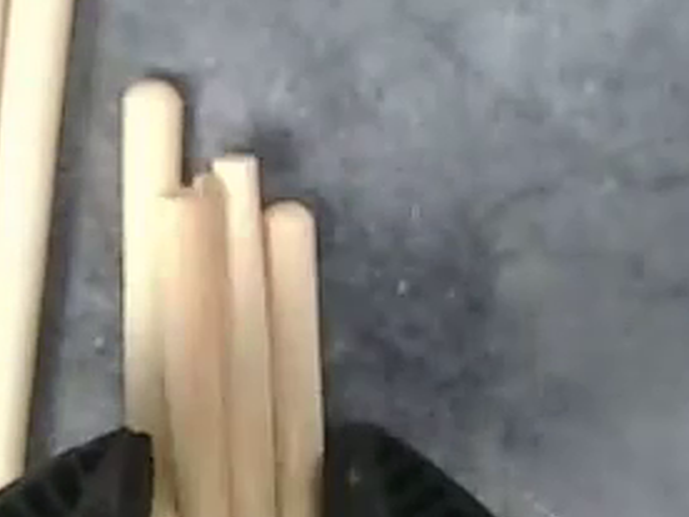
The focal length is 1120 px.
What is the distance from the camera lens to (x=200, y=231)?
13.3 centimetres

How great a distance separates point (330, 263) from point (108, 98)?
1.35 inches

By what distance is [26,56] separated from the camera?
126 mm

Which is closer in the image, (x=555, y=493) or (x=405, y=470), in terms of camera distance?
(x=405, y=470)

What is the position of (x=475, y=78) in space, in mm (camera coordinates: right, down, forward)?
(15, -21, 135)

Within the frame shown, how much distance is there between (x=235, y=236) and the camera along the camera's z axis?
13.6 cm

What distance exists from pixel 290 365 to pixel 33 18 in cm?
5.2

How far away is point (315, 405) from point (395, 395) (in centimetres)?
1.1

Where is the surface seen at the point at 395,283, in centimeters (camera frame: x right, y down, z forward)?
(0.6, 0.3, 14.4)

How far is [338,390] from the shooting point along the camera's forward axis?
14.9 centimetres

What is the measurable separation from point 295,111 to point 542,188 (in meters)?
0.032

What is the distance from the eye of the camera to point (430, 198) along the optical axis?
0.140m

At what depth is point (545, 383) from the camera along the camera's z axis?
149mm

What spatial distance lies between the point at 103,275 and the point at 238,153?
24mm

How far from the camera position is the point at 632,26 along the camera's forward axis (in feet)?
0.436

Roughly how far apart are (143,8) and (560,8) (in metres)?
0.048

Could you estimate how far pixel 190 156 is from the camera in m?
0.137

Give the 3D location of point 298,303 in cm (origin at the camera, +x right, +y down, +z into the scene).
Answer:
(-0.6, 0.6, 14.0)

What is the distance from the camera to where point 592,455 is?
15.3 cm

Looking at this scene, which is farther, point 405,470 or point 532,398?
point 532,398
